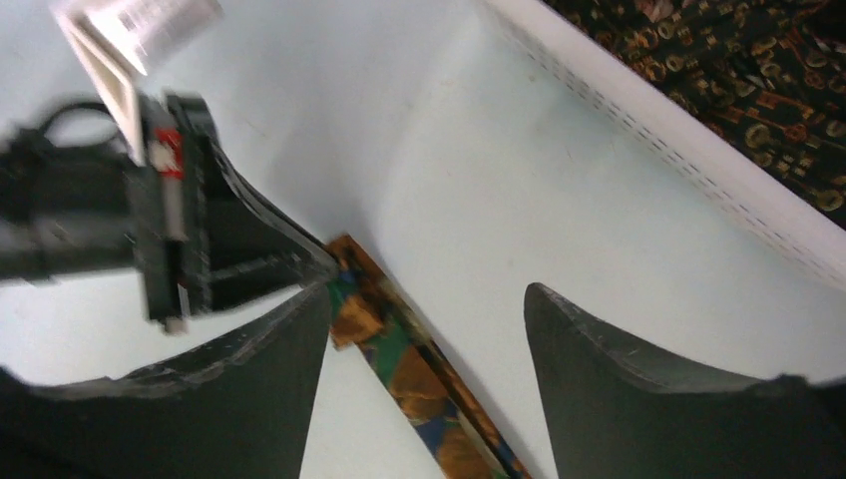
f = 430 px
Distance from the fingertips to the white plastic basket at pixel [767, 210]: one hundred forty-one millimetres.
